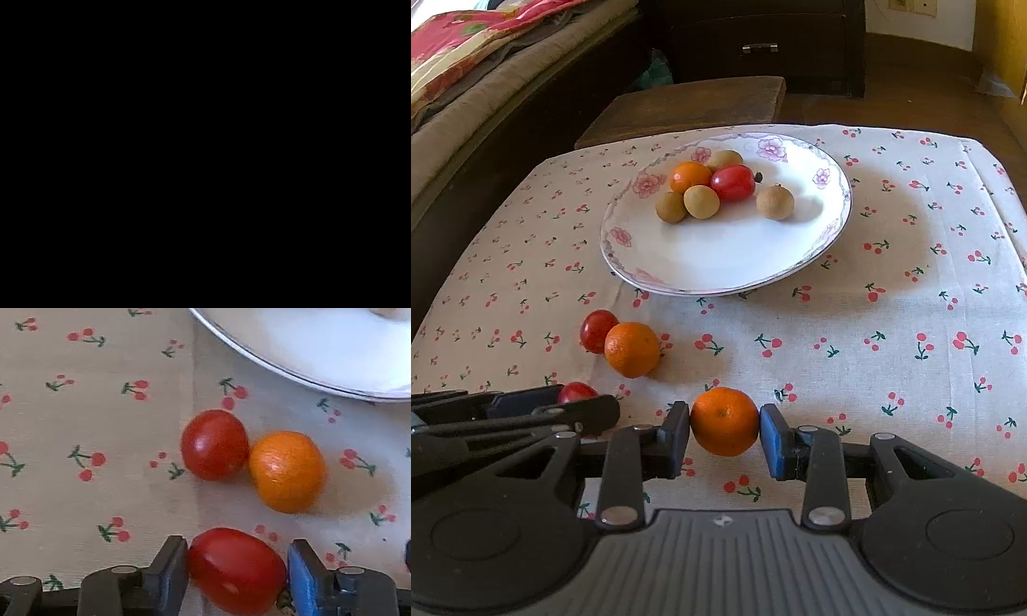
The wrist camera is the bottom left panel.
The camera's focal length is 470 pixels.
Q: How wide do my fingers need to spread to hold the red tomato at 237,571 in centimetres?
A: 3.3 centimeters
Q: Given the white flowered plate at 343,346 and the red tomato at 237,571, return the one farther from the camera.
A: the white flowered plate
